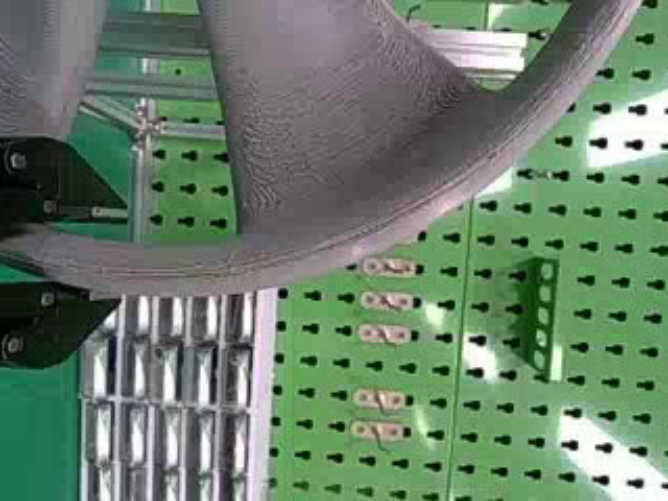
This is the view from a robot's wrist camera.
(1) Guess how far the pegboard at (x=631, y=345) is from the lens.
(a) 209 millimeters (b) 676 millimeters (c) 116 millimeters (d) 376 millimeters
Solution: b
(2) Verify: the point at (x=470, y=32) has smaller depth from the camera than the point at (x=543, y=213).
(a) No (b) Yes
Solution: b
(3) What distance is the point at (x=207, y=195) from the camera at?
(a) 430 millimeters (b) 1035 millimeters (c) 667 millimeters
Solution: c
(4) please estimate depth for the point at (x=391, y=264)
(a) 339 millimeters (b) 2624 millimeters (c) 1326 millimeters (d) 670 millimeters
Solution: d
